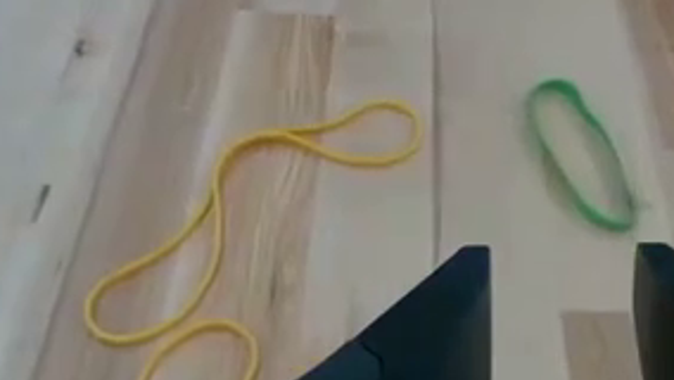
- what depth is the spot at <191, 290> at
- 27.1 centimetres
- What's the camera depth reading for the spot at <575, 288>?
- 26.3 centimetres
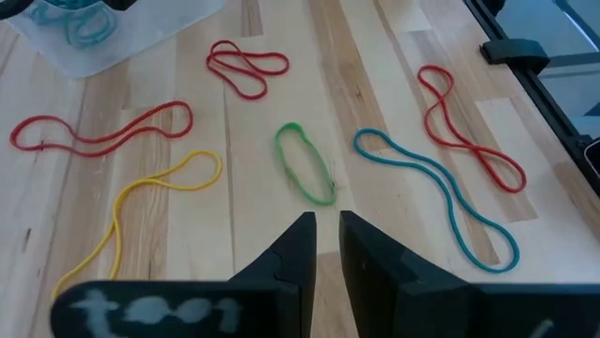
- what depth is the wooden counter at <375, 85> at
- 27.8 centimetres
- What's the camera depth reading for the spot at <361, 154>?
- 24.2 centimetres
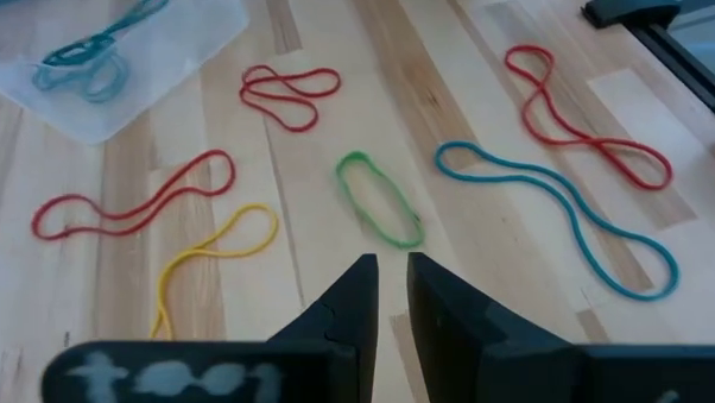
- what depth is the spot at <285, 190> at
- 25.0 centimetres
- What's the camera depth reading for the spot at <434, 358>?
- 8.2 centimetres
